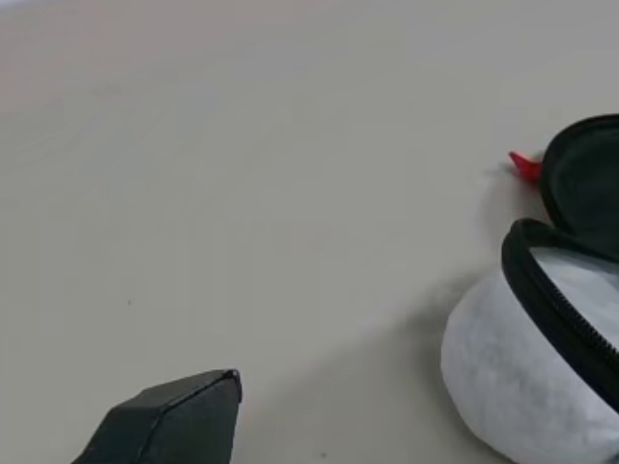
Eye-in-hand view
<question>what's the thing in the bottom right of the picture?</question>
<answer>a rounded white fabric item with a zip</answer>
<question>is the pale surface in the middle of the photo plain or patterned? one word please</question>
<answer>plain</answer>
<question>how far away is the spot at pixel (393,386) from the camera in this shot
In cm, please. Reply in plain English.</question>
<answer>About 22.8 centimeters.</answer>
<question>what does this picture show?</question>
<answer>a pale, plain surface with a rounded white fabric-like object with a black zip edge and a dark flap on the right, a bit of red behind it, and a dark gripper tip at the bottom left.</answer>
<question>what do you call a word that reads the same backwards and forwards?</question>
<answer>a palindrome</answer>
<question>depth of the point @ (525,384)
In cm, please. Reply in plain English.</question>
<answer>18.1 centimeters, roughly.</answer>
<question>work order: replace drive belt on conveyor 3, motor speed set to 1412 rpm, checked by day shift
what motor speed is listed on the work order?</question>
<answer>1412 rpm</answer>
